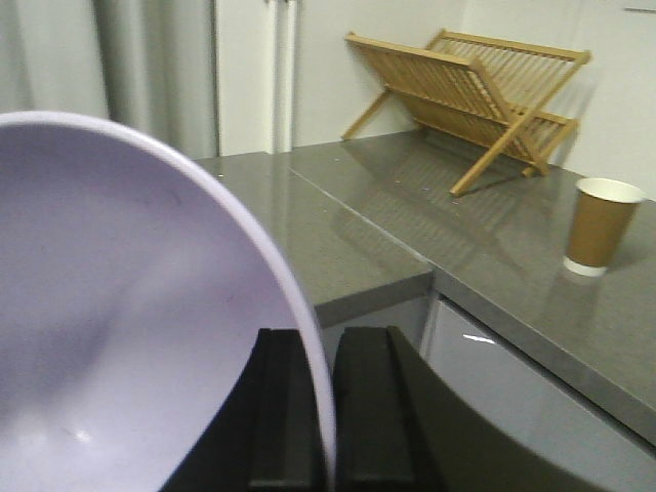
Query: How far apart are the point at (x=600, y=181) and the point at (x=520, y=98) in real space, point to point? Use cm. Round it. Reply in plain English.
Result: Looks like 50cm.
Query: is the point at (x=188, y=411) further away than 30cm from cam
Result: Nope.
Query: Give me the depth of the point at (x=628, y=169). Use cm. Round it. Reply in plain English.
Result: Maybe 111cm.
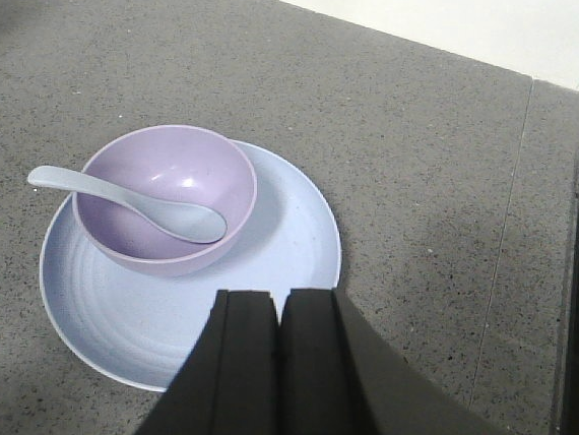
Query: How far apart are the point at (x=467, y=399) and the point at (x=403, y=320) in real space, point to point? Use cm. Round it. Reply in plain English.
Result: Looks like 7cm.
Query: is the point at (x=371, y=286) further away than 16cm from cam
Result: Yep.
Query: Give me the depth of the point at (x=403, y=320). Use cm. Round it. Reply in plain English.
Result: Maybe 39cm.
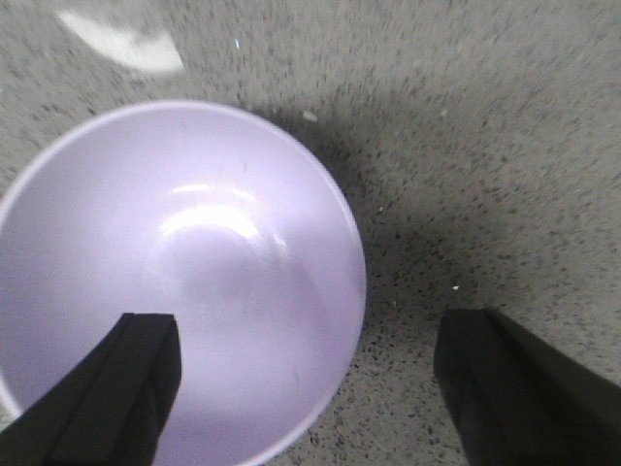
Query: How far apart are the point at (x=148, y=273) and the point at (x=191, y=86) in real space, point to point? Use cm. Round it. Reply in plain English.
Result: Looks like 10cm.
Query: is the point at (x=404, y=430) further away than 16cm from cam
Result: Yep.
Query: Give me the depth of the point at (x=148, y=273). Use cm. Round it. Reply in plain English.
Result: Maybe 21cm.
